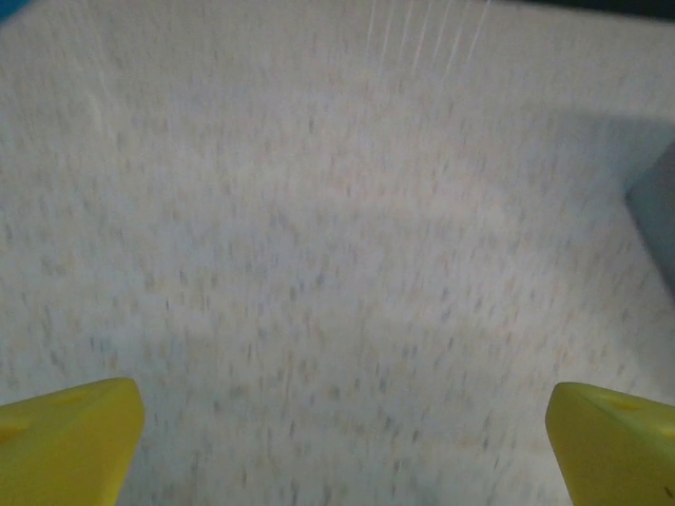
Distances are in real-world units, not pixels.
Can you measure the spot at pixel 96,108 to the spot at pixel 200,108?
approx 5.8cm
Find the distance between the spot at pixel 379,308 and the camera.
16.6cm, roughly.
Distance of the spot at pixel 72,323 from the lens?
About 15.1cm from the camera.
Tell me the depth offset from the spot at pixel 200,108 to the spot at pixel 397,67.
Around 5.1cm deeper.
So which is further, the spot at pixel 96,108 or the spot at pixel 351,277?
The spot at pixel 96,108 is more distant.
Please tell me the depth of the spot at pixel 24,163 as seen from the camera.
The spot at pixel 24,163 sits about 19.9cm away.
